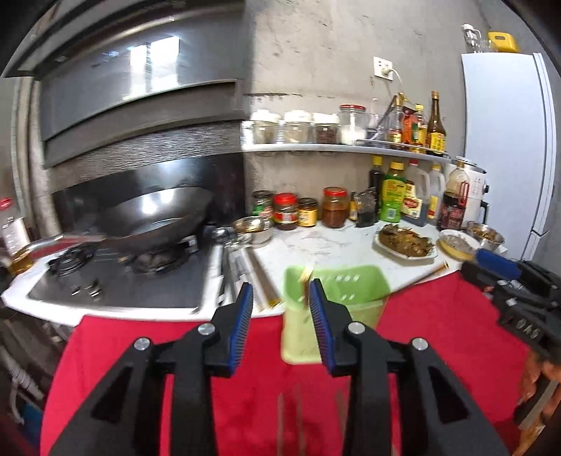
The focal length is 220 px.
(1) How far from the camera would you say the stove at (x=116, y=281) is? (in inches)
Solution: 17.6 inches
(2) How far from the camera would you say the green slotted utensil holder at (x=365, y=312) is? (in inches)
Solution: 9.8 inches
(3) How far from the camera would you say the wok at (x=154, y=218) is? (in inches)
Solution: 23.9 inches
